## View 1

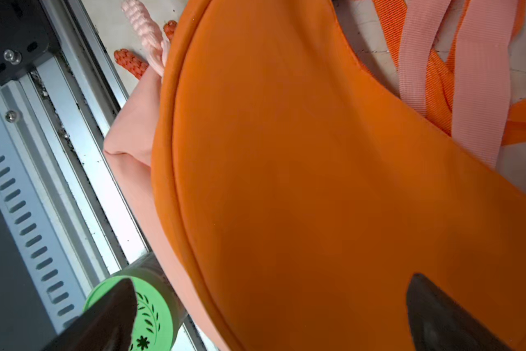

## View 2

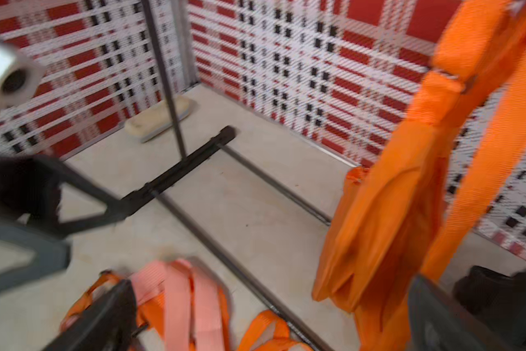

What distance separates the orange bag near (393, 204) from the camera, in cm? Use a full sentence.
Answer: Measured from the camera, the orange bag near (393, 204) is 23.7 cm away.
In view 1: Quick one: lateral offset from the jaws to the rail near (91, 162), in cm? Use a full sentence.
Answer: The lateral shift required before the jaws line up with the rail near (91, 162) is 15.9 cm left.
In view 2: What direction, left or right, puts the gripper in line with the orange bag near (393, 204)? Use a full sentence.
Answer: Relative to the end effector, the orange bag near (393, 204) falls on the right.
